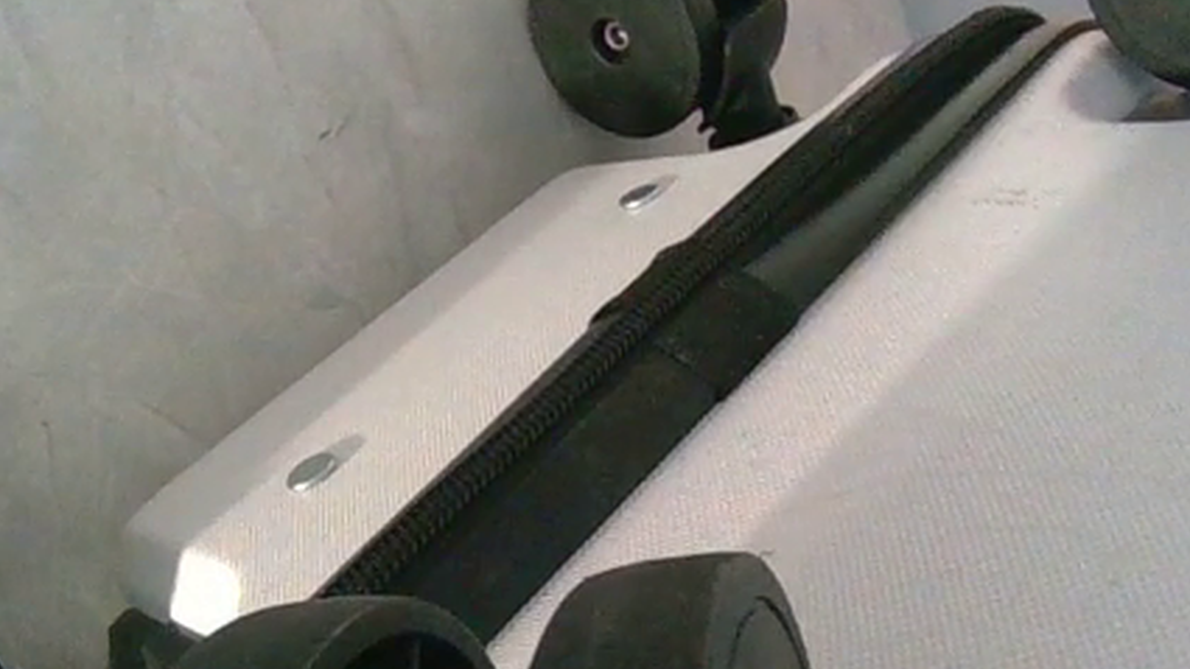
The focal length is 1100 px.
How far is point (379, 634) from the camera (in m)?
0.084
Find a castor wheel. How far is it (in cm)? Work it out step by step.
Position in the image: (653, 6)
Edge pixels: (530, 24), (784, 5)
Apparent size = √((784 − 530)² + (24 − 5)²) = 255 px
Actual size ≈ 6.9 cm
Depth = focal length × actual size / apparent size = 1100 × 6.9 / 255 = 29.8 cm
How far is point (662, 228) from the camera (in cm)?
22.4
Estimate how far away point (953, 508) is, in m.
0.134
